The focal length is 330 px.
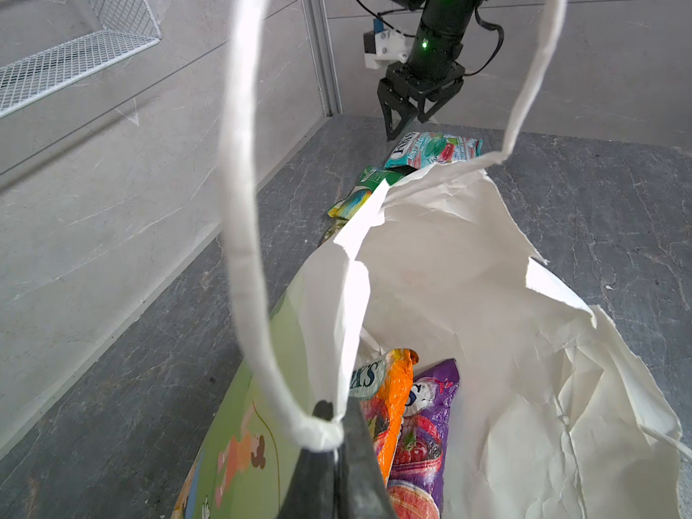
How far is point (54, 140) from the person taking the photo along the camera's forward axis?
0.36 metres

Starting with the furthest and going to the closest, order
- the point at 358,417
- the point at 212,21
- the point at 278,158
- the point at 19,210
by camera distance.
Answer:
the point at 278,158 → the point at 212,21 → the point at 19,210 → the point at 358,417

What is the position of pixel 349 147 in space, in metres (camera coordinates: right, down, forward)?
(0.006, -0.221, 0.674)

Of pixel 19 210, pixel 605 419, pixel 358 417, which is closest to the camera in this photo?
pixel 358 417

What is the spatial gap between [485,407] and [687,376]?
20.4cm

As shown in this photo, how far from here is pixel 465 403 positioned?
0.29 metres

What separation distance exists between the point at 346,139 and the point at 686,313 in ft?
1.90

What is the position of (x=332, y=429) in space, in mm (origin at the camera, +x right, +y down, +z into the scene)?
(-3, 36, 77)

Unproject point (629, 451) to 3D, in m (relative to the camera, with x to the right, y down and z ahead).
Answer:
(0.209, 0.132, 0.258)

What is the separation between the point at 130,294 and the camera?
0.49 m

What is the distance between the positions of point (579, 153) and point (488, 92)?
20.7cm

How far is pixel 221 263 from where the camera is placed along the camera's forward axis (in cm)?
51.8

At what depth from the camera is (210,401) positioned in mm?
382

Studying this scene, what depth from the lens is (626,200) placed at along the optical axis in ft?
1.52

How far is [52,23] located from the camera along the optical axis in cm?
33.4

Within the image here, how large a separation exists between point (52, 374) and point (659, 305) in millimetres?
733

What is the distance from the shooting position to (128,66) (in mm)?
408

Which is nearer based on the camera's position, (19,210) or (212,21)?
(19,210)

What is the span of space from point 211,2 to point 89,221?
35.8cm

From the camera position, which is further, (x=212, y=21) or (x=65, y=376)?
(x=212, y=21)

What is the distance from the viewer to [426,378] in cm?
30.2

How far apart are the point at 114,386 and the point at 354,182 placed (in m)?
0.45

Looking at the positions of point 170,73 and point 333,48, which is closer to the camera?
point 170,73
